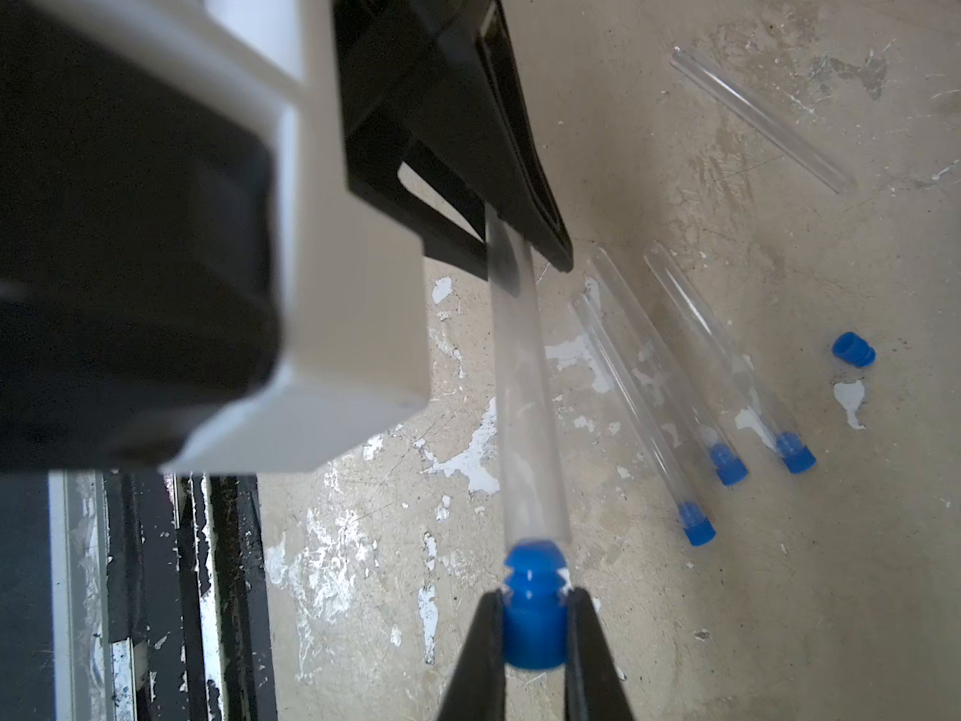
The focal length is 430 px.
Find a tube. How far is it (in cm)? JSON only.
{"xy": [696, 69], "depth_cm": 30.4}
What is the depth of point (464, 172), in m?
0.11
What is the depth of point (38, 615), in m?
0.24
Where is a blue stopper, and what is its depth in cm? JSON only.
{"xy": [536, 616], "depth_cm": 8.4}
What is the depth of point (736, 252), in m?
0.29
